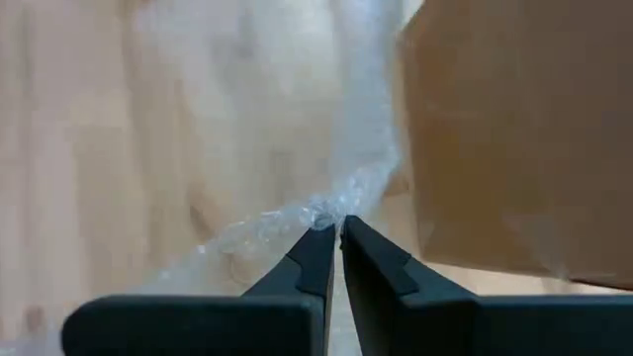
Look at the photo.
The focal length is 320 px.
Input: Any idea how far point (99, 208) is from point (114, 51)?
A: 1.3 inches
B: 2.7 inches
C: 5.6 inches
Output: C
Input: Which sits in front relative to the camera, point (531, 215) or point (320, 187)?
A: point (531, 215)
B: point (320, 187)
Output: A
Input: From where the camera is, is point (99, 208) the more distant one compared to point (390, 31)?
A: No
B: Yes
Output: A
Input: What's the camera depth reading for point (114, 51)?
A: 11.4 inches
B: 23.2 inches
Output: A
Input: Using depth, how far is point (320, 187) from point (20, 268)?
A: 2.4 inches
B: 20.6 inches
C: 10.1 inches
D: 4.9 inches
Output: C
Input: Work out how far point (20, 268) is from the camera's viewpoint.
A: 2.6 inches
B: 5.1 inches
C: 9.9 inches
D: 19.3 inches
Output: C
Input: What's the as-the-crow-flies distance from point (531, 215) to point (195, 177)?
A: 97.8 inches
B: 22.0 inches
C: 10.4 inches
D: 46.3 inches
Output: C
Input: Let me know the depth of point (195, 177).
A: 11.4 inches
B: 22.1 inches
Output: A
